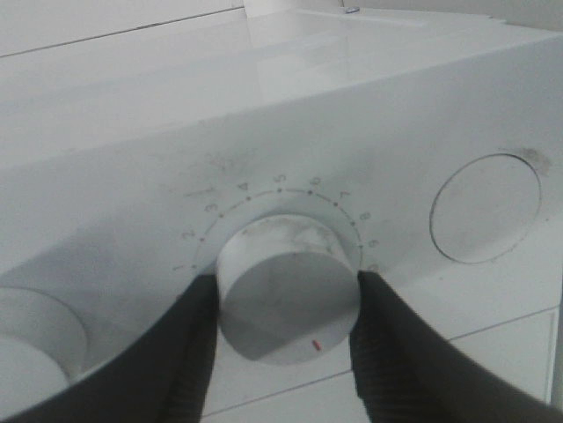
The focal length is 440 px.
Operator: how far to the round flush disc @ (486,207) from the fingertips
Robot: 6.7 centimeters
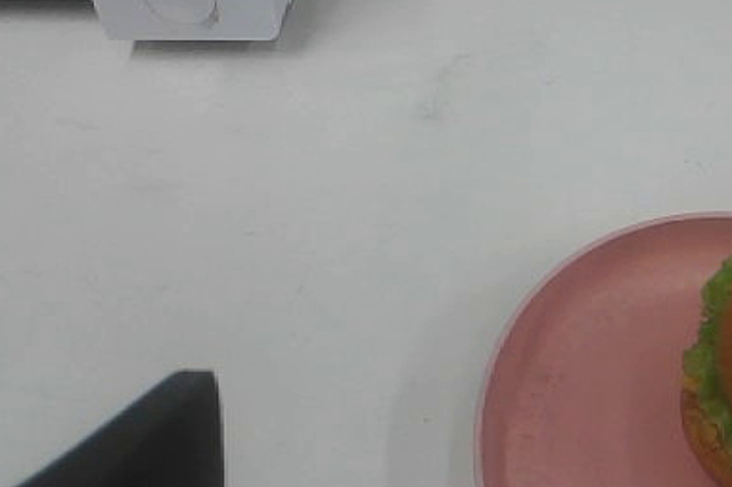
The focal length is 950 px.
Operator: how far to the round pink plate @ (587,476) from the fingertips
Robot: 25.7 centimeters
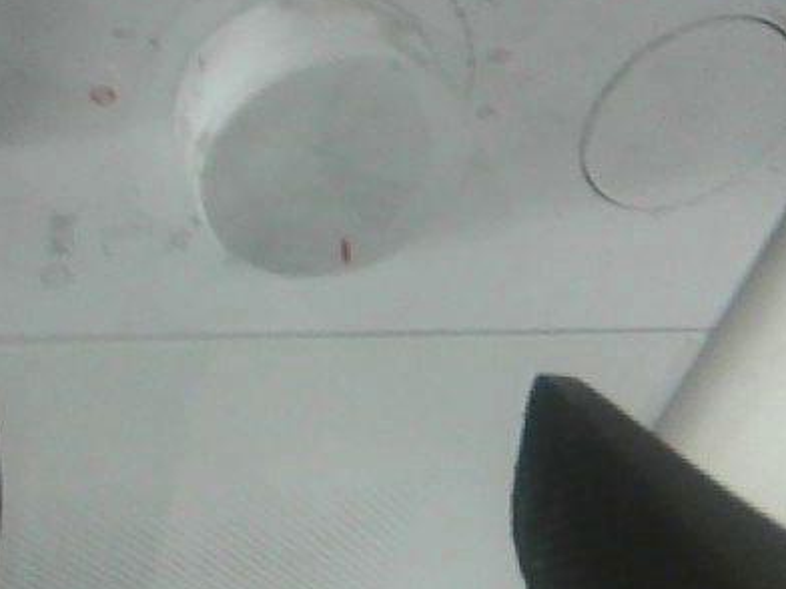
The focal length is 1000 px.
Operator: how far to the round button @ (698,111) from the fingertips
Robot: 8.9 centimeters
